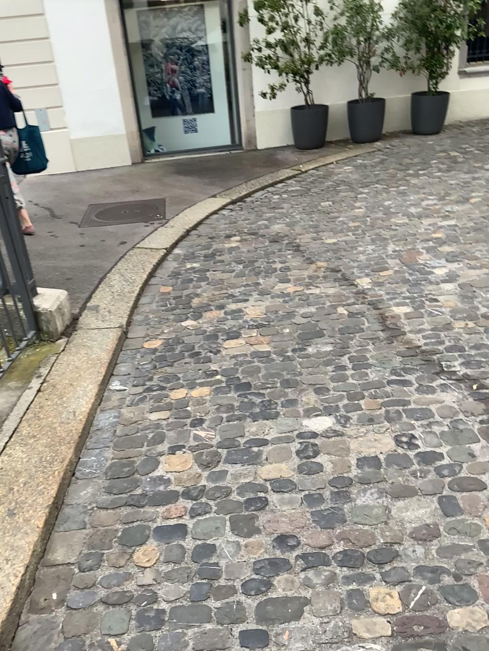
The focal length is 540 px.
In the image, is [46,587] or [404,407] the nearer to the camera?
[46,587]

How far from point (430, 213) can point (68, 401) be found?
349 cm

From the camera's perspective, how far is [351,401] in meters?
2.45

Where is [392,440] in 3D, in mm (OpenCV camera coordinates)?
(604, 494, 2205)

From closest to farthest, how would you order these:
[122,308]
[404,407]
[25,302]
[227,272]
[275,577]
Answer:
[275,577], [404,407], [25,302], [122,308], [227,272]

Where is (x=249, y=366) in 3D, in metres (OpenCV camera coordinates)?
(0.03, 0.25, 2.83)

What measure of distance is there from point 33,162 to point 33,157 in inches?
1.2

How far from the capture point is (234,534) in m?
1.86

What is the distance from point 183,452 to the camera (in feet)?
7.45

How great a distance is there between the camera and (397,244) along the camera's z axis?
4203 millimetres

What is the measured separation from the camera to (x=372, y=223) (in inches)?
183

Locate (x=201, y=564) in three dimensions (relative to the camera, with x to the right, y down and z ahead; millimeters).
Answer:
(-137, 802, 1767)

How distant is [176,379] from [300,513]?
3.65 ft

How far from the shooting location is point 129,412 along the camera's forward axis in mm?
2576

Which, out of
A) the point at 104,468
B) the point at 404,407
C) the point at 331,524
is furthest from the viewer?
the point at 404,407

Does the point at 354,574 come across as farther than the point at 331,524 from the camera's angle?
No

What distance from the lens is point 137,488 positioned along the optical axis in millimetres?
2105

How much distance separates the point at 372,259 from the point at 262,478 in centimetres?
233

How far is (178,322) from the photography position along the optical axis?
3377mm

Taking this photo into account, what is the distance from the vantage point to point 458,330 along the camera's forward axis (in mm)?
3004

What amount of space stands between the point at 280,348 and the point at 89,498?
51.0 inches

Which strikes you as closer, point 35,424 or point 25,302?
point 35,424

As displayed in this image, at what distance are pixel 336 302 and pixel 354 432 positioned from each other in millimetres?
1269
